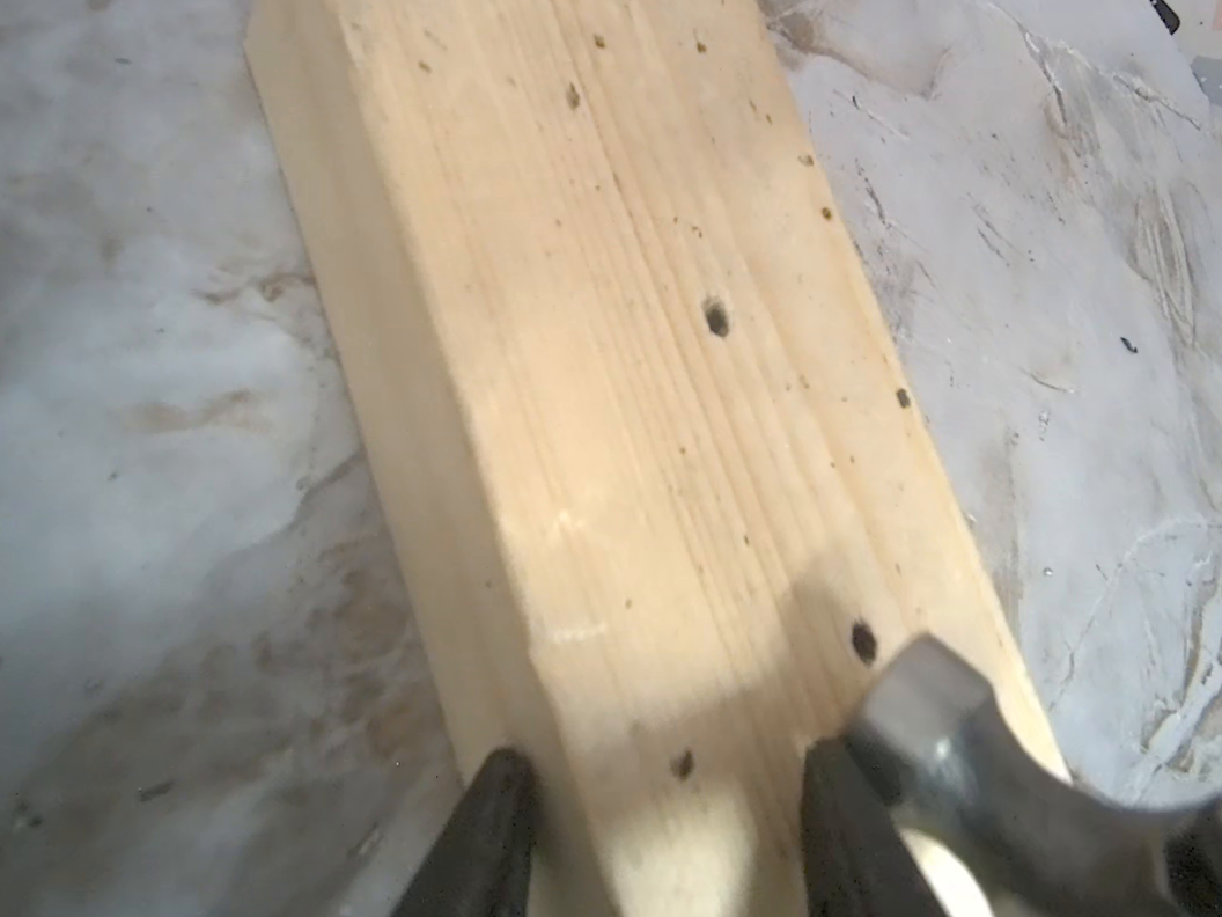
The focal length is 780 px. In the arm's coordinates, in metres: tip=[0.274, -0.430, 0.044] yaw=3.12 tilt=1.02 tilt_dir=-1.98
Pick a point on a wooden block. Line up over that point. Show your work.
Wooden block: pixel (674, 513)
Where the gripper would land: (665, 787)
Gap right in the image ≈ -0.005 m
Gap up in the image ≈ 0.029 m
Image right, in the arm's axes = (cos(yaw), sin(yaw)) = (cos(3.12), sin(3.12)) = (-1.000, 0.022)
Image up, in the arm's axes = (-sin(yaw), cos(yaw)) = (-0.022, -1.000)
Move = gap right * image right + gap up * image up = -0.005 * (-1.000, 0.022) + 0.029 * (-0.022, -1.000) = (0.004, -0.029) m
Target = tip + move = (0.274, -0.430) + (0.004, -0.029) = (0.278, -0.459) m
Distance to move = sqrt(0.004^2 + (-0.029)^2) = 0.029 m
Lined up to begin with (within 0.02 m)? 0.029 >= 0.02, so no
